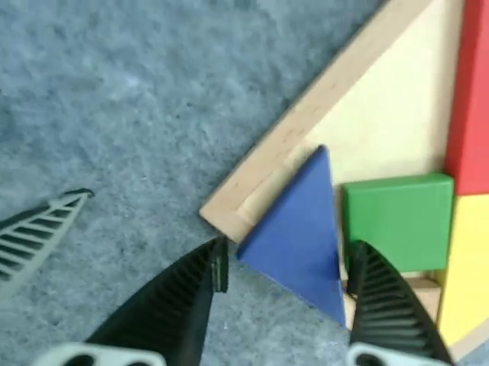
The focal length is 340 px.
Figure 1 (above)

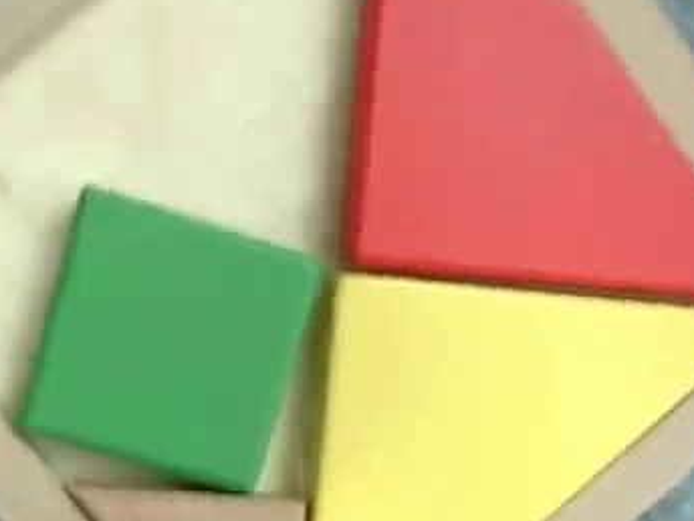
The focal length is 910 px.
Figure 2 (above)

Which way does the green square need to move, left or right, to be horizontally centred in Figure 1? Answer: left
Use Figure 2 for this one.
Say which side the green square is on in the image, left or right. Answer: left
